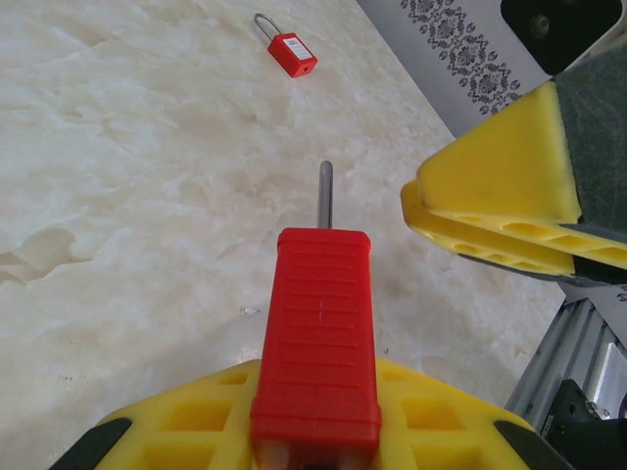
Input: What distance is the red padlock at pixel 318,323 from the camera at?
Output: About 7.1 centimetres.
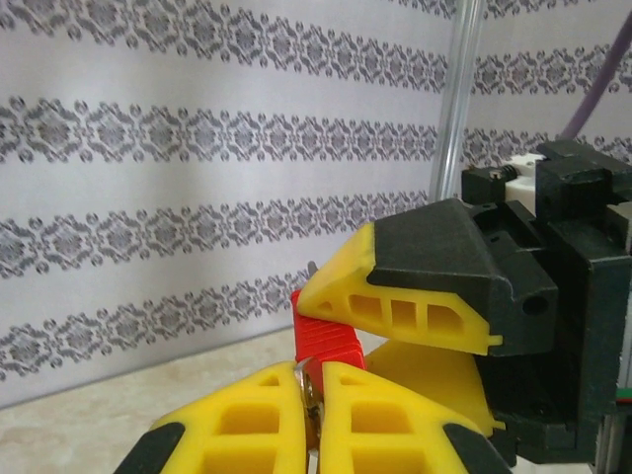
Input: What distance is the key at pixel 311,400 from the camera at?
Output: About 7.5 centimetres.
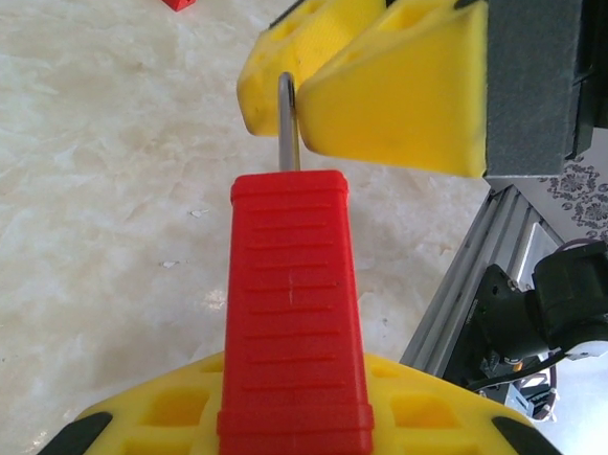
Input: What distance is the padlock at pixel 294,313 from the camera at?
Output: About 6.1 centimetres.
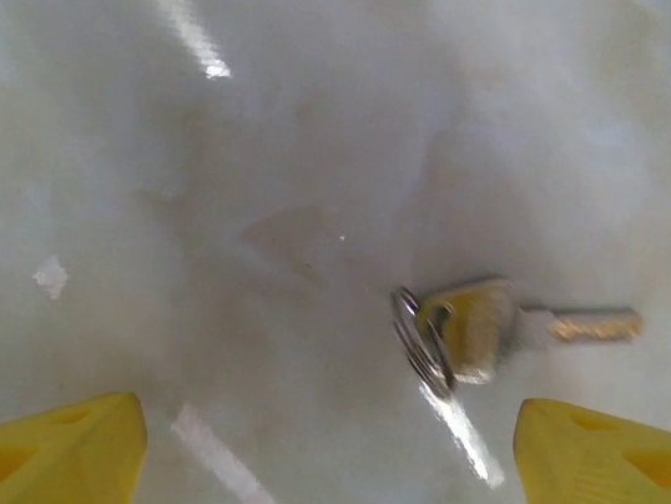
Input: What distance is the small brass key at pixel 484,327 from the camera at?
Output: About 10.4 centimetres.
